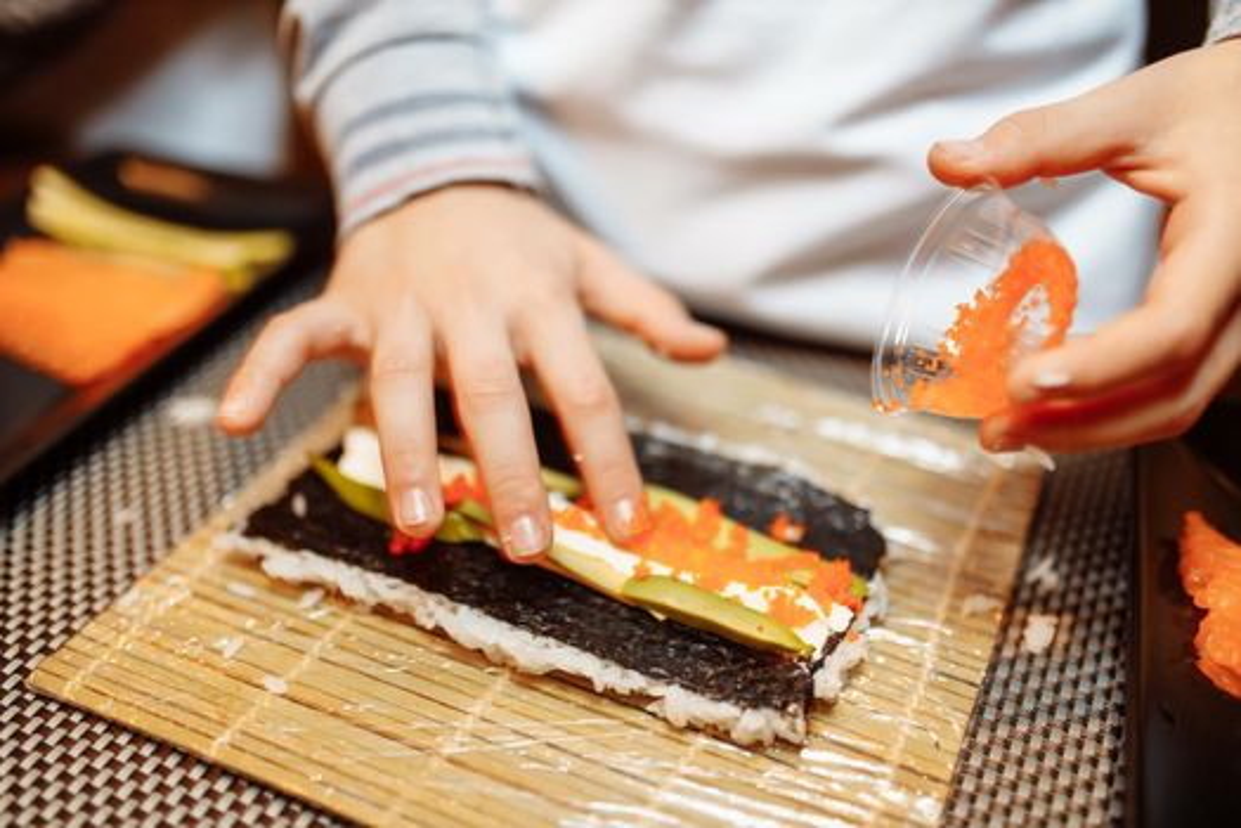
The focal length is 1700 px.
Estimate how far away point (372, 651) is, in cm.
46.7
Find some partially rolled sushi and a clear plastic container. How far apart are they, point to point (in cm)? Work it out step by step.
Partially rolled sushi: pixel (603, 594), depth ~ 47.1 cm
Clear plastic container: pixel (956, 292), depth ~ 45.5 cm
Offset across the image ~ 12.5 cm
Depth offset = 47.1 - 45.5 = 1.6 cm
Total distance = sqrt(offset across the image**2 + depth offset**2) = sqrt(12.5**2 + 1.6**2) = 12.6 cm
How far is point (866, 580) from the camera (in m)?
0.478
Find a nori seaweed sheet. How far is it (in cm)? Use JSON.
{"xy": [585, 604], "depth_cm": 46.8}
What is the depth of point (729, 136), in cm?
57.9
